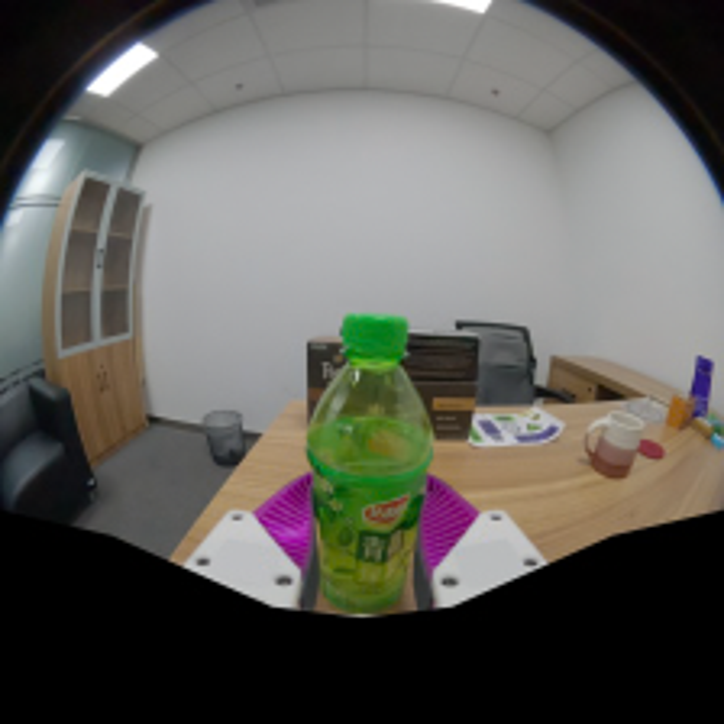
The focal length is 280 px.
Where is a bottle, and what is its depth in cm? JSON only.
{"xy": [370, 470], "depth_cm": 9.1}
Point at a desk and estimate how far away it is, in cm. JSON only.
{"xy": [583, 492], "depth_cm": 24.2}
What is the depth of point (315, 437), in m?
0.10
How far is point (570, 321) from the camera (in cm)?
157.8
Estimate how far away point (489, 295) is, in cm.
158.8
